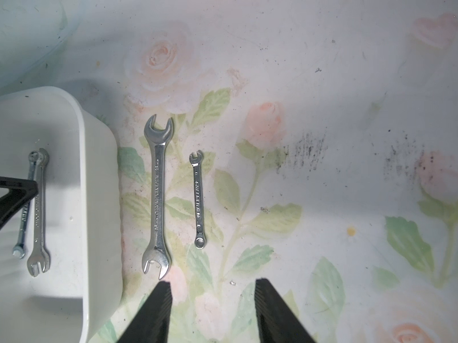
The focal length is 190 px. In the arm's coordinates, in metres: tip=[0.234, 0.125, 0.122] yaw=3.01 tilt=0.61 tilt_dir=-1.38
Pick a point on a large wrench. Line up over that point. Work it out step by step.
Large wrench: pixel (157, 196)
Spot straight below the gripper: (230, 239)
Offset right in the image ≈ -0.084 m
Offset up in the image ≈ 0.042 m
Image right, in the arm's axes = (cos(yaw), sin(yaw)) = (cos(3.01), sin(3.01)) = (-0.991, 0.131)
Image up, in the arm's axes = (-sin(yaw), cos(yaw)) = (-0.131, -0.991)
Move = offset right × image right + offset up × image up = -0.084 × (-0.991, 0.131) + 0.042 × (-0.131, -0.991) = (0.078, -0.053) m
Goal = tip + move = (0.234, 0.125) + (0.078, -0.053) = (0.312, 0.072) m
Length of the move = √(0.078² + (-0.053)²) = 0.094 m
Lined up to begin with (within 0.02 m)? 0.094 ≥ 0.02, so no
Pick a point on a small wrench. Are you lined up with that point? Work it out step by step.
Small wrench: pixel (198, 199)
Spot straight below the gripper: (230, 239)
Offset right in the image ≈ -0.035 m
Offset up in the image ≈ 0.040 m
Image right, in the arm's axes = (cos(yaw), sin(yaw)) = (cos(3.01), sin(3.01)) = (-0.991, 0.131)
Image up, in the arm's axes = (-sin(yaw), cos(yaw)) = (-0.131, -0.991)
Move = offset right × image right + offset up × image up = -0.035 × (-0.991, 0.131) + 0.040 × (-0.131, -0.991) = (0.029, -0.044) m
Goal = tip + move = (0.234, 0.125) + (0.029, -0.044) = (0.263, 0.081) m
Length of the move = √(0.029² + (-0.044)²) = 0.053 m
Lined up (within 0.02 m)? 0.053 ≥ 0.02, so no
